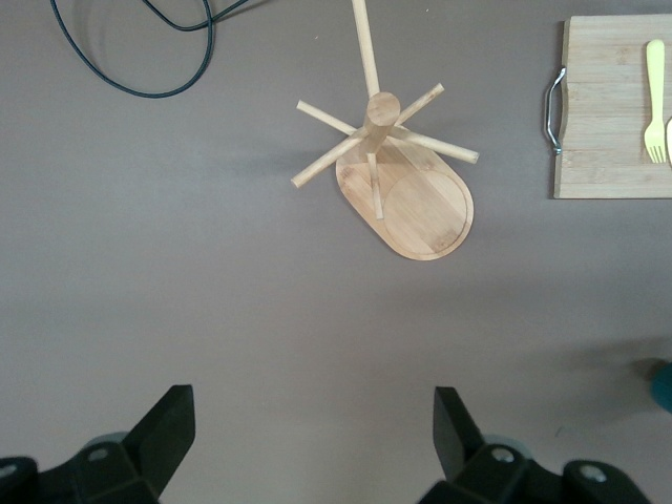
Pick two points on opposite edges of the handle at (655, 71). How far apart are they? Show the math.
Actual size: about 10.2 cm
Edges: (655, 39), (655, 119)
Size in pixels = 119 - 39 = 80 px
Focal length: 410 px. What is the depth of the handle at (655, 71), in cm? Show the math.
Distance = focal length * actual size / size in pixels = 410 * 10.2 / 80 = 52.3 cm
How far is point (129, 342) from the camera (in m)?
0.622
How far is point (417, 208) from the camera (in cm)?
57.8
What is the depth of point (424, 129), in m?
0.575
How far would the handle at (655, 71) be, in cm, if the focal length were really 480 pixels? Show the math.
Distance = focal length * actual size / size in pixels = 480 * 10.2 / 80 = 61.2 cm
